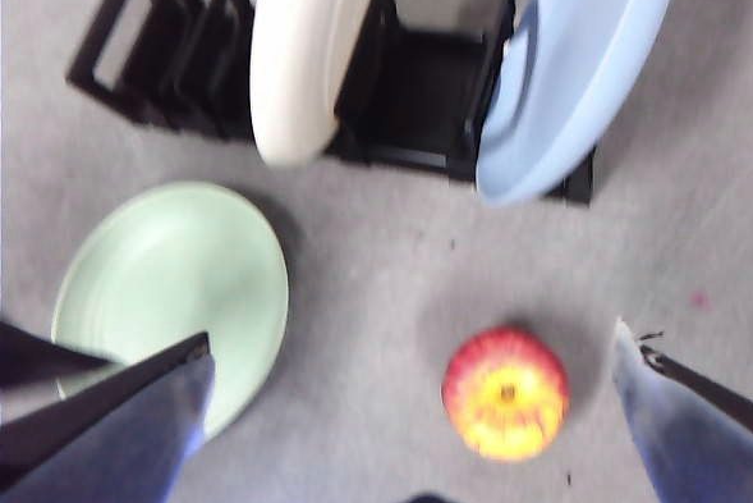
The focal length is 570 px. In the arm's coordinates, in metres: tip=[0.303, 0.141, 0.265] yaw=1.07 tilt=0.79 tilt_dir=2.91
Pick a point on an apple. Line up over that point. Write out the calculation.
Apple: pixel (506, 393)
Going straight down, the gripper lands at: (507, 415)
Error right in the image: about 0.000 m
Error up in the image: about 0.011 m
Image right, in the arm's axes = (cos(yaw), sin(yaw)) = (cos(1.07), sin(1.07)) = (0.480, 0.877)
Image up, in the arm's axes = (-sin(yaw), cos(yaw)) = (-0.877, 0.480)
Move = error right * image right + error up * image up = 0.000 * (0.480, 0.877) + 0.011 * (-0.877, 0.480) = (-0.010, 0.005) m
Target = tip + move = (0.303, 0.141) + (-0.010, 0.005) = (0.293, 0.146) m
Length of the move = sqrt((-0.010)^2 + 0.005^2) = 0.011 m
Lined up already (within 0.02 m)? 0.011 < 0.02, so yes
